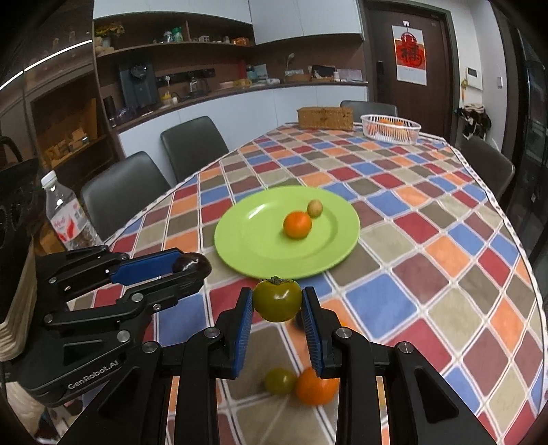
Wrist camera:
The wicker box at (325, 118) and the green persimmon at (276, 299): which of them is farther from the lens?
Farther: the wicker box

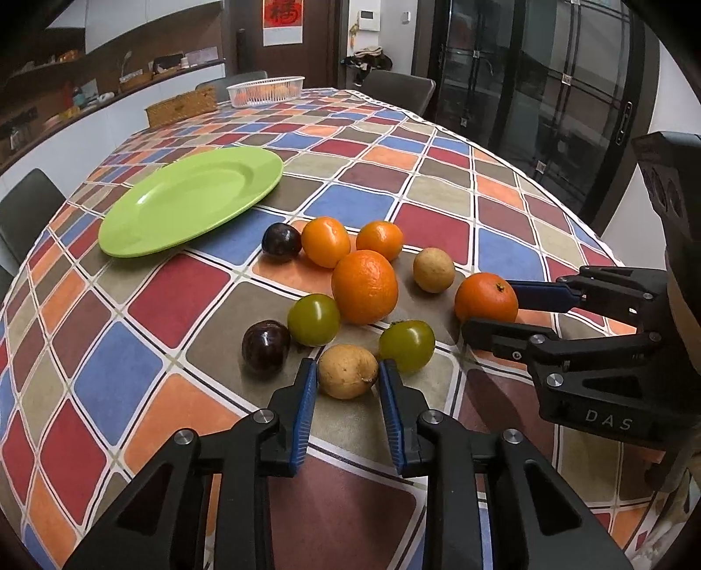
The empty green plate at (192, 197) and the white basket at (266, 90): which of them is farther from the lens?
Farther: the white basket

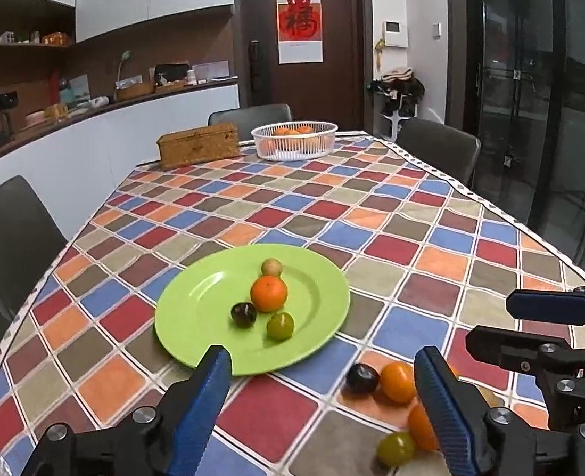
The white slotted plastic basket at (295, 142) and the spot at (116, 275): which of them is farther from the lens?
Farther: the white slotted plastic basket at (295, 142)

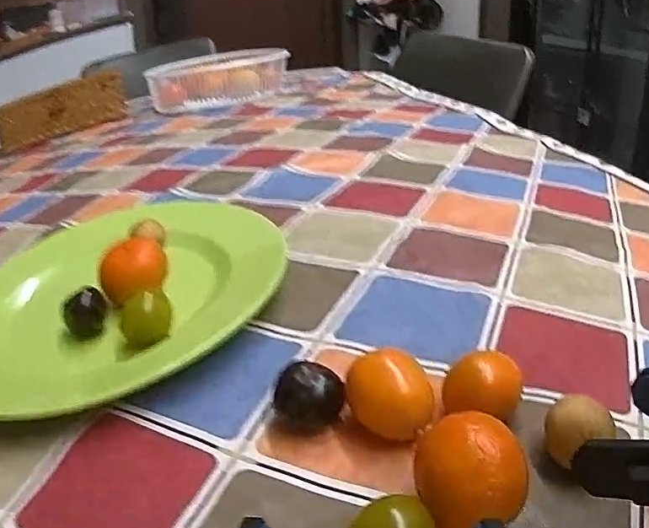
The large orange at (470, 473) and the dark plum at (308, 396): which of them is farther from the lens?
Farther: the dark plum

